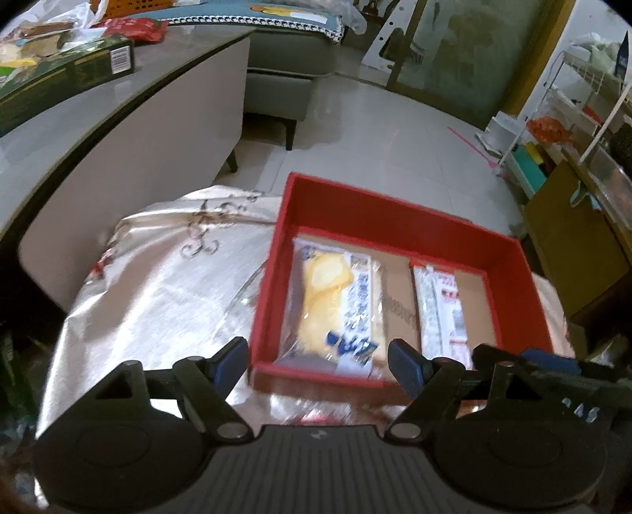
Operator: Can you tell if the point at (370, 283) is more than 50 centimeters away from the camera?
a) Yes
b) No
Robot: b
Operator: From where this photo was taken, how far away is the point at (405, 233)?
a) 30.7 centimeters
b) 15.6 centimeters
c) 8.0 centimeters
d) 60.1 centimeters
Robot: a
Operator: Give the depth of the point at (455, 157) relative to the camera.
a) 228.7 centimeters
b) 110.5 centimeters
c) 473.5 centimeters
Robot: b
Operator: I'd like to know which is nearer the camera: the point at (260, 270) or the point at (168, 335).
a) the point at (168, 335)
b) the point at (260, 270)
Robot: a
